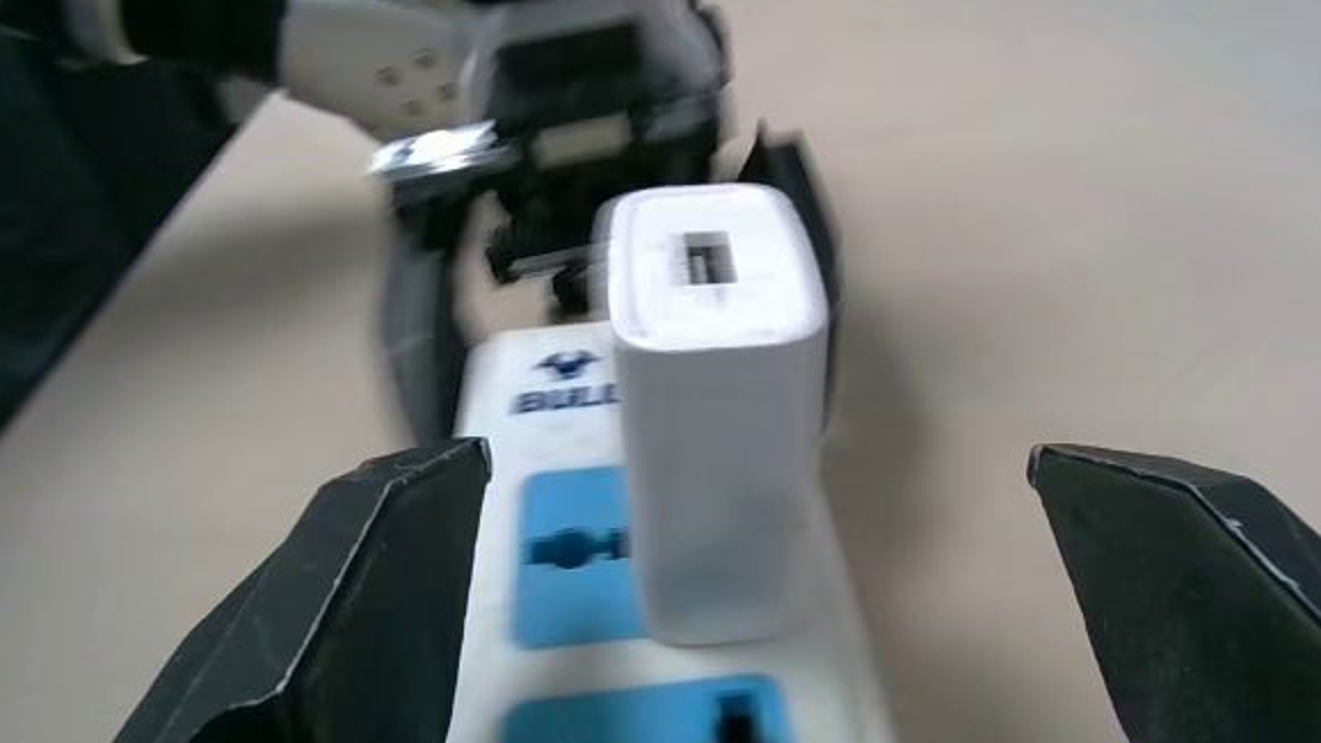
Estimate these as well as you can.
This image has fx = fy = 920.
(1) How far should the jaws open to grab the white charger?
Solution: 22 millimetres.
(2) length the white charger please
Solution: 59 millimetres.
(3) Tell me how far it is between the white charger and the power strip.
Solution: 37 millimetres.
